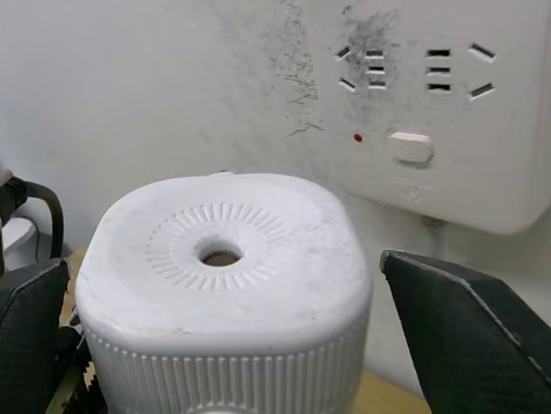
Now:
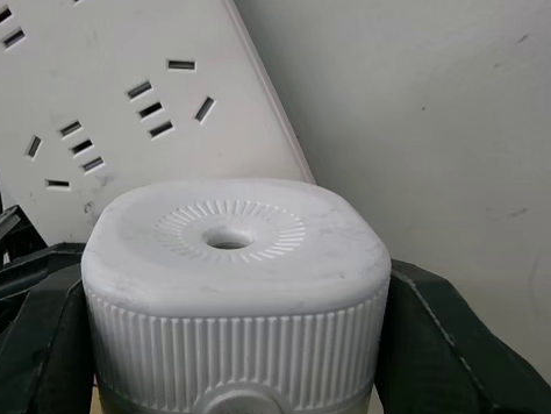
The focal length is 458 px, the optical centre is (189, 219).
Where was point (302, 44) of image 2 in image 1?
out of view
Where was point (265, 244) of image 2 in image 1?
moved
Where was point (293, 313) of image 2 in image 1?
moved
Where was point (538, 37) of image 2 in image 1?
out of view
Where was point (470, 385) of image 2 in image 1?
on the gripper
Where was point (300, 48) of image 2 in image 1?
out of view
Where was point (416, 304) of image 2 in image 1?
on the gripper
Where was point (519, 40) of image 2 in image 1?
out of view
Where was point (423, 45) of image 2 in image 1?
out of view
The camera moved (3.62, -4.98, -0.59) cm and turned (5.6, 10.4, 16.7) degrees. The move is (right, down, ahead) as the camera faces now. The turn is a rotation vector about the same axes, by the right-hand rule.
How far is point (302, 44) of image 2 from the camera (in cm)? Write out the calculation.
Same point in image 1: out of view, so can't triangulate
Estimated depth: about 18.1 cm
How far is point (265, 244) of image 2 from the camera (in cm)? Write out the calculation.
Same point in image 1: it moved, so can't triangulate
Estimated depth: about 8.5 cm
